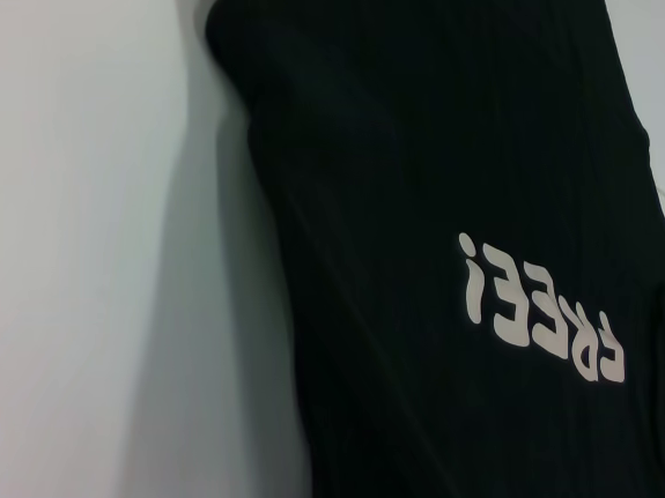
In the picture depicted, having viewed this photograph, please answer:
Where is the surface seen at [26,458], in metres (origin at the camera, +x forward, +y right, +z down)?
(0.164, -0.071, 0.049)

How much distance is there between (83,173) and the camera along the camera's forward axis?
0.667 feet

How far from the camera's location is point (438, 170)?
1.195 feet

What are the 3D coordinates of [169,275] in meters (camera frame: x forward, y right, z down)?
(0.214, -0.050, 0.008)

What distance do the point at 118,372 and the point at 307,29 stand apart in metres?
0.180

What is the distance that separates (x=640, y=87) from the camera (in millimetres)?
760

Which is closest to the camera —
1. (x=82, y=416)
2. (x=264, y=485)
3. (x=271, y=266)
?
(x=82, y=416)

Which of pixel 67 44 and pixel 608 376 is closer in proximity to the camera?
pixel 67 44

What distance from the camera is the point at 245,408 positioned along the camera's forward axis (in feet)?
0.715

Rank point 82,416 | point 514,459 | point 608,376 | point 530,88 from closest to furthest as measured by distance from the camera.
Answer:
point 82,416 < point 514,459 < point 608,376 < point 530,88

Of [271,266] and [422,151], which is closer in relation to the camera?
[271,266]

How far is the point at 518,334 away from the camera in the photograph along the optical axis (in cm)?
36.5

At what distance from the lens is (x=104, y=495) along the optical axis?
0.175m

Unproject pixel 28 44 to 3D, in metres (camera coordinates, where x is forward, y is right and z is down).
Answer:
(0.205, -0.089, -0.060)

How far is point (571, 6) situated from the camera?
25.23 inches

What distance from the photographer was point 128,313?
19.8 centimetres

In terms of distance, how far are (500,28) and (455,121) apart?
0.447 feet

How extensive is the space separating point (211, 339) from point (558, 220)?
0.307m

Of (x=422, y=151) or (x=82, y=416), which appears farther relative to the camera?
(x=422, y=151)

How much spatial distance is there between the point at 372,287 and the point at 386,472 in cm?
7.8

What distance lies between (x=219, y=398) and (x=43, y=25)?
124 millimetres

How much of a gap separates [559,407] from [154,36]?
26.8 cm

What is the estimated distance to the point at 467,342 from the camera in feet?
1.063
